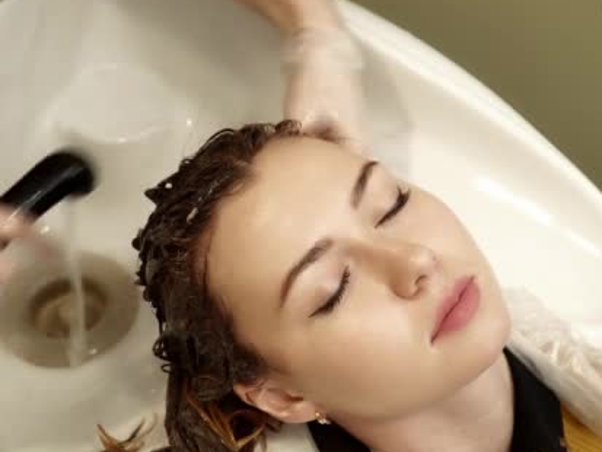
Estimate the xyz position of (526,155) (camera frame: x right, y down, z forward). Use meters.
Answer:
(0.19, -0.06, 0.88)

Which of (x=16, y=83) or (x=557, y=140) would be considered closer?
(x=16, y=83)

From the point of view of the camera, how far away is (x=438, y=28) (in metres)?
1.10

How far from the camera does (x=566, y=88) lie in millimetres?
1081

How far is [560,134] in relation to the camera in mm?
1141

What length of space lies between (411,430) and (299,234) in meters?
0.19

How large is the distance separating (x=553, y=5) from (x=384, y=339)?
0.47m

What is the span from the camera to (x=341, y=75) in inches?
34.0

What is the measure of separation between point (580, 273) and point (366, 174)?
0.25 metres

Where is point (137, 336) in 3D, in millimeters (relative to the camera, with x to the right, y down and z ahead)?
(-153, 103, 959)

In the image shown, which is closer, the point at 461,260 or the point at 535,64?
the point at 461,260

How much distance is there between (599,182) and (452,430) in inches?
19.0

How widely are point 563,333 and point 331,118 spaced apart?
0.26m

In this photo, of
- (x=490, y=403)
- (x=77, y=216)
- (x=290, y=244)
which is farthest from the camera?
(x=77, y=216)

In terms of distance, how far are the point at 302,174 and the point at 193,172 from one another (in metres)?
0.09

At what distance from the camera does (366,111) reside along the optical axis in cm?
93

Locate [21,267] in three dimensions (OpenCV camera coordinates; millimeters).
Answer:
(-266, 39, 969)

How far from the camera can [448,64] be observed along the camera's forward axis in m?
0.92

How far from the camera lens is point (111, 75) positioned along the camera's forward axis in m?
1.01

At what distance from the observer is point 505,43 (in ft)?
3.51

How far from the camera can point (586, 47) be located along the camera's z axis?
1.03 m

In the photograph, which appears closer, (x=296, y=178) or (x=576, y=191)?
(x=296, y=178)

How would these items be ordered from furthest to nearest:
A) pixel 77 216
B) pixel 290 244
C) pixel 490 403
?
pixel 77 216 > pixel 490 403 > pixel 290 244
